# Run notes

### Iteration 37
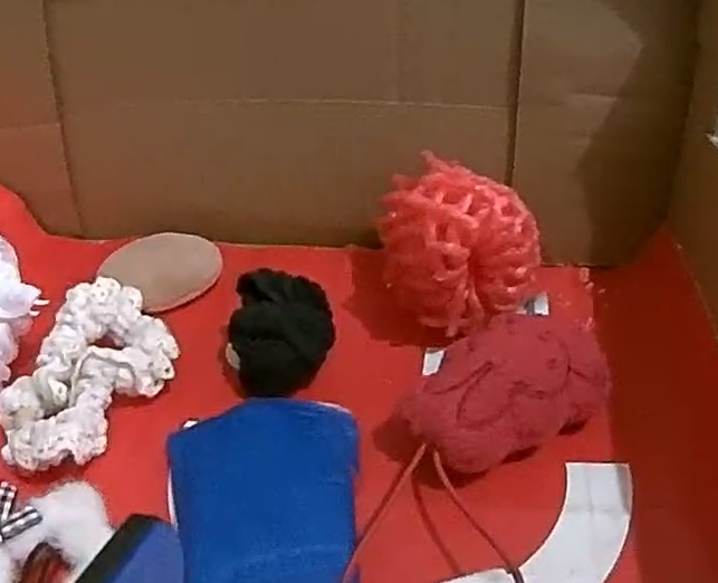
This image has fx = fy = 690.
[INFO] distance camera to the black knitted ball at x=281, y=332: 21.3 cm
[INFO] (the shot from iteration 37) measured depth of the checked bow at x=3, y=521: 15.8 cm

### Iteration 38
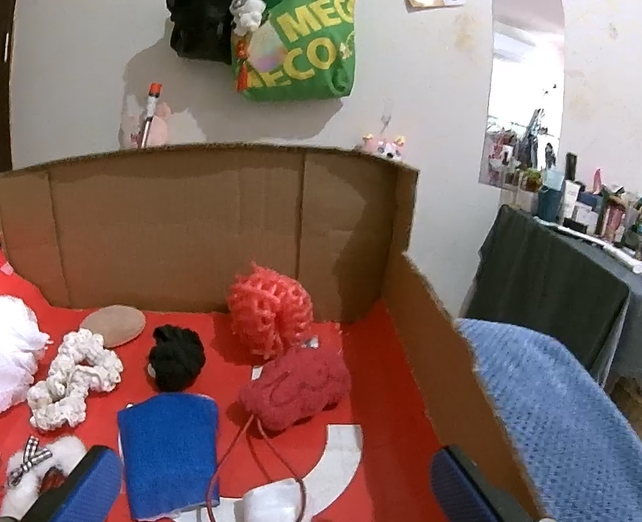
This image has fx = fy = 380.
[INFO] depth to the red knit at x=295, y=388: 18.8 cm
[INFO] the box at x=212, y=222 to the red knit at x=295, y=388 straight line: 14.8 cm
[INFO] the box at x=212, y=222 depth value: 27.6 cm
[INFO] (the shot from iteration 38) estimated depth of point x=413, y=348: 21.2 cm
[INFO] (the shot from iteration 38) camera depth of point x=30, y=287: 27.2 cm
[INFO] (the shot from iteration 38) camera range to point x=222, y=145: 25.5 cm
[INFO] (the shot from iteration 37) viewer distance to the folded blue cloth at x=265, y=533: 16.2 cm
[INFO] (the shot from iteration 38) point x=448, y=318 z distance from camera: 17.0 cm
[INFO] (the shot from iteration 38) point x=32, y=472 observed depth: 11.3 cm
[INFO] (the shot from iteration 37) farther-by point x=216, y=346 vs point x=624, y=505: 7.0 cm
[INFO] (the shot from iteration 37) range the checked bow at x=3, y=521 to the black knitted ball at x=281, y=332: 10.2 cm
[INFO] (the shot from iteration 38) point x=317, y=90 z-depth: 97.7 cm
